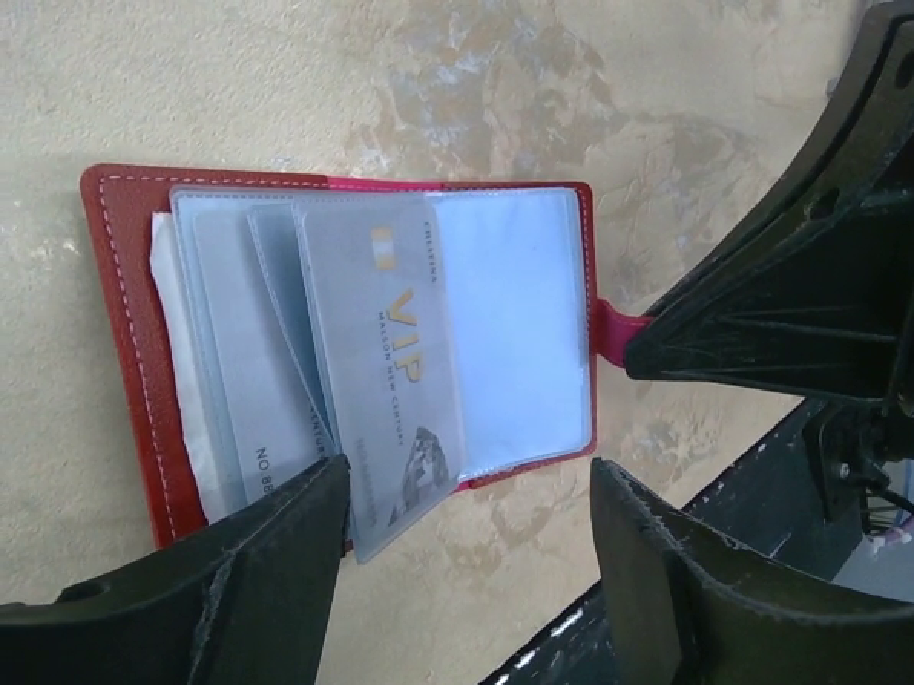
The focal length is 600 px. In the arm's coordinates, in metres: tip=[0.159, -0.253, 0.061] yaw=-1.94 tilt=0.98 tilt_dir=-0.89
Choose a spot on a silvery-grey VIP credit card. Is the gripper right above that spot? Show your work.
Silvery-grey VIP credit card: pixel (370, 252)
Spot straight below the gripper: (412, 455)
Error right in the picture ≈ -0.015 m
Error up in the picture ≈ 0.055 m
Picture right, in the arm's axes = (cos(yaw), sin(yaw)) = (cos(-1.94), sin(-1.94)) = (-0.361, -0.933)
Picture up, in the arm's axes = (-sin(yaw), cos(yaw)) = (0.933, -0.361)
Move = error right × picture right + error up × picture up = -0.015 × (-0.361, -0.933) + 0.055 × (0.933, -0.361) = (0.057, -0.006) m
Target = tip + move = (0.159, -0.253) + (0.057, -0.006) = (0.216, -0.259) m
Length of the move = √(0.057² + (-0.006)²) = 0.057 m
Lined up (within 0.02 m)? 0.057 ≥ 0.02, so no
